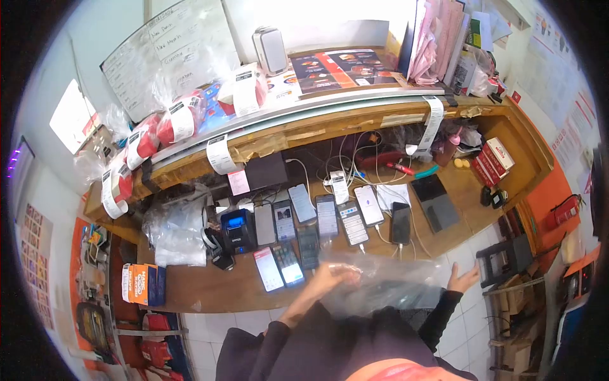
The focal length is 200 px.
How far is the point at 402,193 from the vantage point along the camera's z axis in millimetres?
752

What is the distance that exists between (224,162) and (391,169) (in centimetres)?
68.9

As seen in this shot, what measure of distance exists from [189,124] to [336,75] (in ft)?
1.455

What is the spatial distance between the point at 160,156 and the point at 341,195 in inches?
25.52

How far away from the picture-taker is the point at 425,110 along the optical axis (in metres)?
0.451

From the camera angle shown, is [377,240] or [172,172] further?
[377,240]

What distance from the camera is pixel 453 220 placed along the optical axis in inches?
26.11

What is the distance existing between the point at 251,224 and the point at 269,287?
24.8 cm

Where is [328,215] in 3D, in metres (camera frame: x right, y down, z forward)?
(0.068, 0.091, 0.726)

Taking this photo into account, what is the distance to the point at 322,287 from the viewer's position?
362 millimetres

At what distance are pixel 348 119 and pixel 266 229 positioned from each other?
0.501 metres

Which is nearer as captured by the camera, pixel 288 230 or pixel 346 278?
pixel 346 278

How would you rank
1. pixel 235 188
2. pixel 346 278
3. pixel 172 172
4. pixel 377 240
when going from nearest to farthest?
pixel 346 278 < pixel 172 172 < pixel 377 240 < pixel 235 188

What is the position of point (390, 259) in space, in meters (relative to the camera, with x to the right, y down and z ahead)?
(0.287, 0.243, 0.622)

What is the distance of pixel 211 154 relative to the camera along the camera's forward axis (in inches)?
16.37

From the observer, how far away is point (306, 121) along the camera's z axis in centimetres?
43.5

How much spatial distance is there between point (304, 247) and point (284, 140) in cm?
40.0

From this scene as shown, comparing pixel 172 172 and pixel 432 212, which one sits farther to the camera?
pixel 432 212

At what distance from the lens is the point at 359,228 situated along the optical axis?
2.267 ft

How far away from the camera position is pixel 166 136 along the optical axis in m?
0.400

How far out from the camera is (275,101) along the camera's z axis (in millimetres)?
472

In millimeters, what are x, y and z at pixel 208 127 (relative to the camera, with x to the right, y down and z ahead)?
(-283, -179, 466)

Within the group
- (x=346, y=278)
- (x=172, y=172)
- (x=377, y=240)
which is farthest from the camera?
(x=377, y=240)
